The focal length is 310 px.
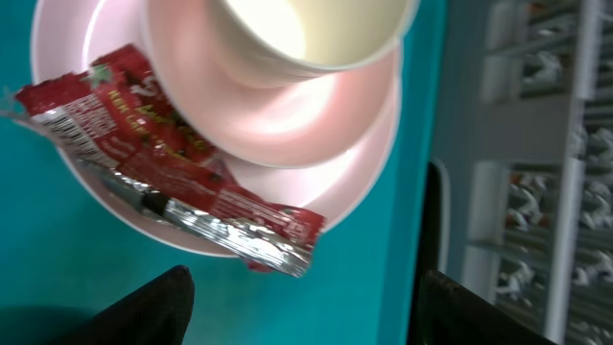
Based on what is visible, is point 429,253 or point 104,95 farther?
point 429,253

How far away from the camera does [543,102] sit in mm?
161

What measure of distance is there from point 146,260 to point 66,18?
0.120 meters

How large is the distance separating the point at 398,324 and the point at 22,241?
0.227m

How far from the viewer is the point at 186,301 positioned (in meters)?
0.092

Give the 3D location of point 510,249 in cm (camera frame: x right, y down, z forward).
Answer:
(11.3, 4.3, 17.0)

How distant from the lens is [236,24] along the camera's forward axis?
3.59 inches

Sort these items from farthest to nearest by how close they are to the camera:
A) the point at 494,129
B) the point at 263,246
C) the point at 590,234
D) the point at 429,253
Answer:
the point at 590,234 > the point at 429,253 > the point at 494,129 > the point at 263,246

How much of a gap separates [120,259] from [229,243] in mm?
73

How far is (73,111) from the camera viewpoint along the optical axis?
13.0 cm

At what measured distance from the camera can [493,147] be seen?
0.182 m

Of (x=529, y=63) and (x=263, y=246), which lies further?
(x=529, y=63)

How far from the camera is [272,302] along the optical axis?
7.73 inches

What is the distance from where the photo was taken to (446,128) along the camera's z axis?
0.211m

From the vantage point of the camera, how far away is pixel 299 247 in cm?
14.0

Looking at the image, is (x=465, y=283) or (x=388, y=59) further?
(x=465, y=283)

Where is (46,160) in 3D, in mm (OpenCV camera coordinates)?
(-125, -6, 148)

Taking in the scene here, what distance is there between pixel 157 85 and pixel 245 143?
5.2 centimetres

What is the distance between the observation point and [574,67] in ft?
0.492

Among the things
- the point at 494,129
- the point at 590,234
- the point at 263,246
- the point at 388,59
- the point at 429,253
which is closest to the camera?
the point at 263,246

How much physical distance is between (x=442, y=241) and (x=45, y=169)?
22.9 cm

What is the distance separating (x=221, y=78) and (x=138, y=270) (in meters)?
0.112

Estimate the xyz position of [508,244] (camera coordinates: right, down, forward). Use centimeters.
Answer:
(11.3, 4.0, 17.2)
